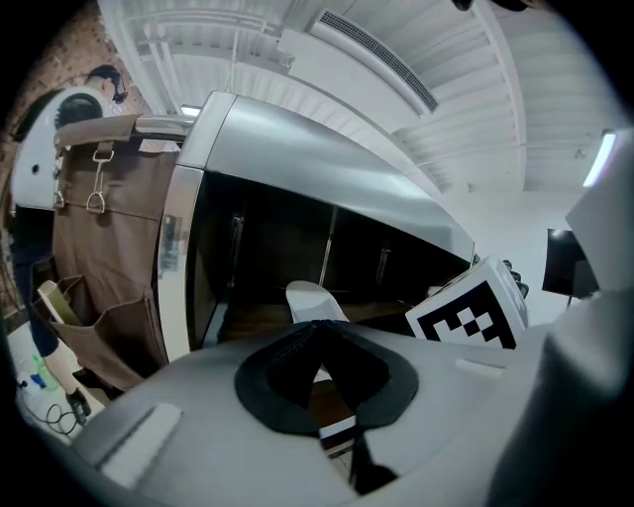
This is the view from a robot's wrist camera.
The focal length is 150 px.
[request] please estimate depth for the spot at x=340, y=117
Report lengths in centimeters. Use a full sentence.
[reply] Measured from the camera, the spot at x=340, y=117 is 185.0 cm away.
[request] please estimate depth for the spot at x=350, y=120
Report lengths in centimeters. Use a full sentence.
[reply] Measured from the camera, the spot at x=350, y=120 is 186.3 cm away.
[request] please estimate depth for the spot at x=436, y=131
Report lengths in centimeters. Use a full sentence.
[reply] Measured from the camera, the spot at x=436, y=131 is 150.6 cm away.
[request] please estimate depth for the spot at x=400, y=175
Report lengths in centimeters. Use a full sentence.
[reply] Measured from the camera, the spot at x=400, y=175 is 16.9 cm away.
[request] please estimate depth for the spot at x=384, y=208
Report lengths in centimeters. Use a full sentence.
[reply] Measured from the camera, the spot at x=384, y=208 is 16.6 cm away.
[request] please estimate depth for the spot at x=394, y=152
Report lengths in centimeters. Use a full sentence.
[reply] Measured from the camera, the spot at x=394, y=152 is 236.1 cm away.
